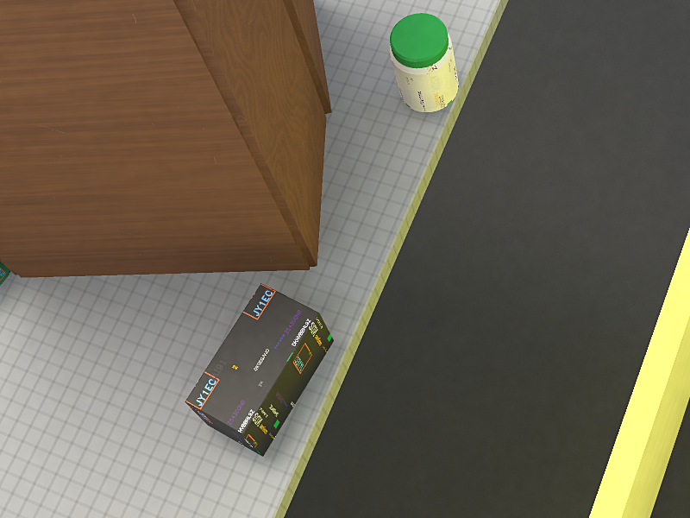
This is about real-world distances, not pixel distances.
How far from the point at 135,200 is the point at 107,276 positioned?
0.181 metres

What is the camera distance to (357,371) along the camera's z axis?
210.4 centimetres

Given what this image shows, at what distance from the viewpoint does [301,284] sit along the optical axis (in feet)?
3.796

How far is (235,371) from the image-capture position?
1.052m

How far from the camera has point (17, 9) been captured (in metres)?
0.788

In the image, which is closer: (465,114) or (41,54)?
(41,54)

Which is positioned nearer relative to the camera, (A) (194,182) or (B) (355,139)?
(A) (194,182)

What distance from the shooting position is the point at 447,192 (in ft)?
7.274

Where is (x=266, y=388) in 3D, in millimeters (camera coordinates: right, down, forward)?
(-68, 113, 1040)

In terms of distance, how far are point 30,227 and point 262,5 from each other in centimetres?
31.2

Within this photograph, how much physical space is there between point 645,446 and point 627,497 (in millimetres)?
40

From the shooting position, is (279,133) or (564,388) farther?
(564,388)

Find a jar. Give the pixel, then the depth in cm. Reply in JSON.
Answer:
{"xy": [423, 62], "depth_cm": 112.8}

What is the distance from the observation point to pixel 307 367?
109.4 centimetres

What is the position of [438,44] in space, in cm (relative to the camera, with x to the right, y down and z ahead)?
(8.8, -20.2, 112.8)

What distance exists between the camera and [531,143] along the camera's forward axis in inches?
87.72

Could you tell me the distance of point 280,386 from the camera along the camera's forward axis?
1056 mm

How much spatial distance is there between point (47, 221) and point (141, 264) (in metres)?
0.116
